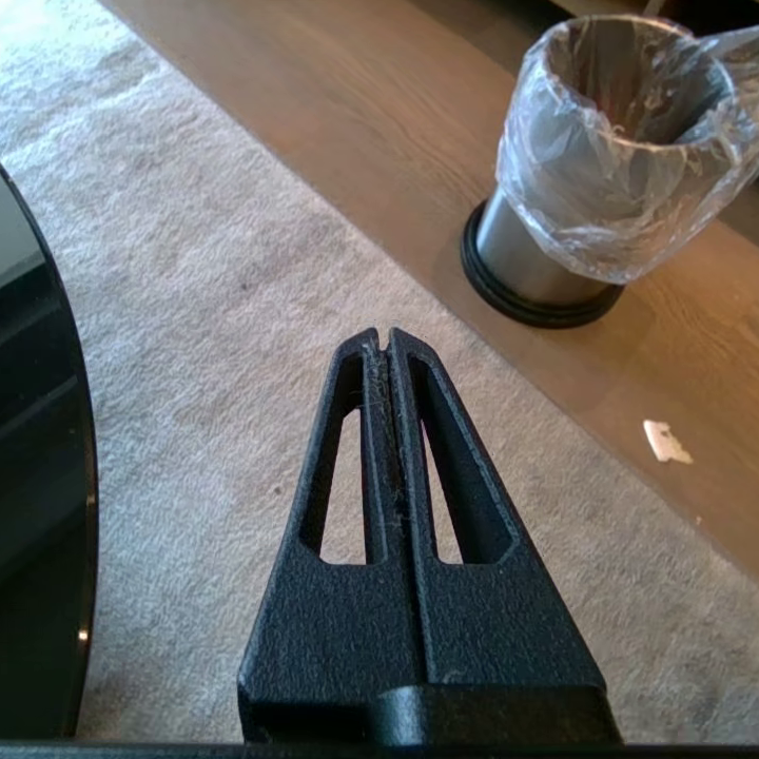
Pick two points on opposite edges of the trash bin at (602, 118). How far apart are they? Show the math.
Physical size ≈ 24.6 cm
Edges: (533, 46), (704, 224)
Apparent size = sqrt((704 - 533)^2 + (224 - 46)^2) = 247 px
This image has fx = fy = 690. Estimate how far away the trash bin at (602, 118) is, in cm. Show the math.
Distance from the camera = focal length * physical size / apparent size = 690 * 24.6 / 247 = 68.7 cm
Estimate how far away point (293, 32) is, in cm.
114.9
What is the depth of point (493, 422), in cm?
83.2
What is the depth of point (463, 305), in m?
0.912
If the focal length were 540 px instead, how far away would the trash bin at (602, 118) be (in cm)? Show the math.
Distance from the camera = focal length * physical size / apparent size = 540 * 24.6 / 247 = 53.8 cm
